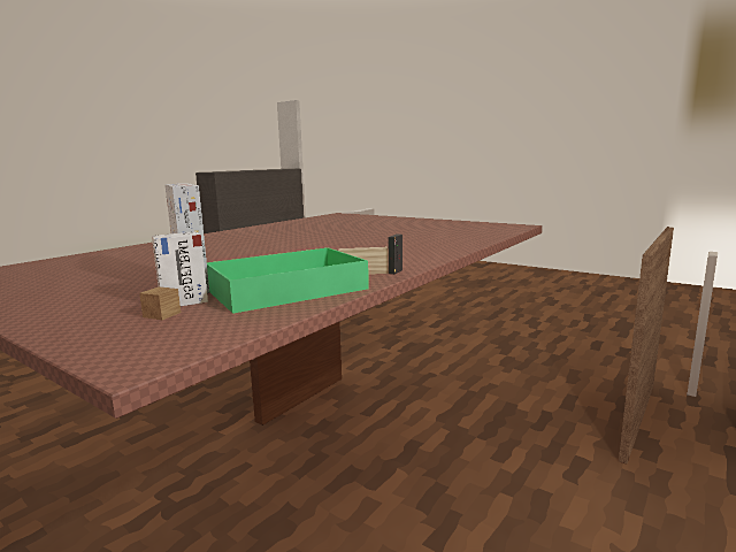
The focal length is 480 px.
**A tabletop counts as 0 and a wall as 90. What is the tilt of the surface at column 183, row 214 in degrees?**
90

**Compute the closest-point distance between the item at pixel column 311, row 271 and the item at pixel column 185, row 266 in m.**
0.018

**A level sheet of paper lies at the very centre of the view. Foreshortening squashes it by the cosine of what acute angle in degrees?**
76

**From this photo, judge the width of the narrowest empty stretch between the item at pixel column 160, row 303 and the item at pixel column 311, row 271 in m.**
0.074

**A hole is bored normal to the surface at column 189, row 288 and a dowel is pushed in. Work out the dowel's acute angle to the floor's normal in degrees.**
90

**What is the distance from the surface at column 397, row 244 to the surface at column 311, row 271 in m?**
0.257

